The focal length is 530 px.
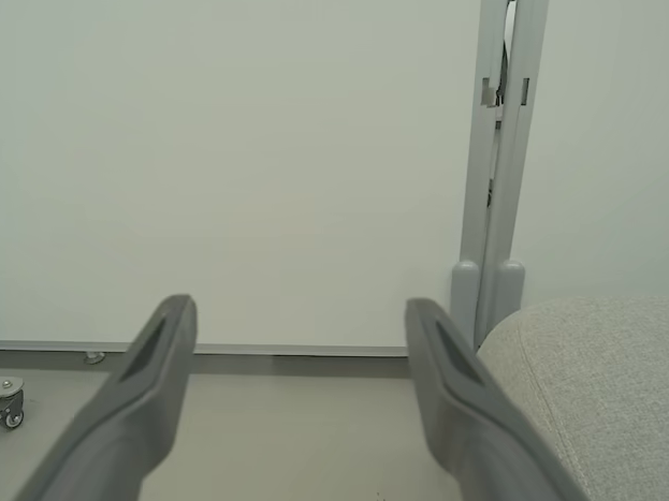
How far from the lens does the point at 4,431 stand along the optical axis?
80.2cm

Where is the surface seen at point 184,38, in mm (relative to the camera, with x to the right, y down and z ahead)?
(-203, -286, 700)

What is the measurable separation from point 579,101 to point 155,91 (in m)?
0.569

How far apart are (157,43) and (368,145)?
1.056ft

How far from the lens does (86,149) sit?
0.761m

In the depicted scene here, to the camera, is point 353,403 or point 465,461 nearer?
point 465,461

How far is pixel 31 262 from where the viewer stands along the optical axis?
2.750ft

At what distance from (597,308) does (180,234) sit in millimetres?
581

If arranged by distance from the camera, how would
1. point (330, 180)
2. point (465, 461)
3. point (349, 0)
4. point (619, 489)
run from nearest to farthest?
point (465, 461) < point (619, 489) < point (349, 0) < point (330, 180)

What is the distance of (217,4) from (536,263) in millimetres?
578

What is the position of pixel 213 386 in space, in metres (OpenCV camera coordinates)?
(-0.214, 0.241, 0.906)

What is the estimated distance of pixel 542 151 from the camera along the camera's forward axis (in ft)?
2.456

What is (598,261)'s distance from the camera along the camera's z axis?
805mm

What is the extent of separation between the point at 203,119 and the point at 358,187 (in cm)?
24.2

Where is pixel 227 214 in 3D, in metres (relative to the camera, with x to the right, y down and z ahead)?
(-0.165, -0.055, 0.797)

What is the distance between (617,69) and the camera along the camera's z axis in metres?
0.705

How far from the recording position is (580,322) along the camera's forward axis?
0.455 metres

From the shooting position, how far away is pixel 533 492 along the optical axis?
6.8 cm

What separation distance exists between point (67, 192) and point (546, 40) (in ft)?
2.327

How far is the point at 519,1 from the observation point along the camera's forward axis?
2.238 feet

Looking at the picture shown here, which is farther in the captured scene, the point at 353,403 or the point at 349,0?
the point at 353,403

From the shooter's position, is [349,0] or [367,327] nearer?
[349,0]

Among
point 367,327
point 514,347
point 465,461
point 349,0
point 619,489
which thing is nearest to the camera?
point 465,461
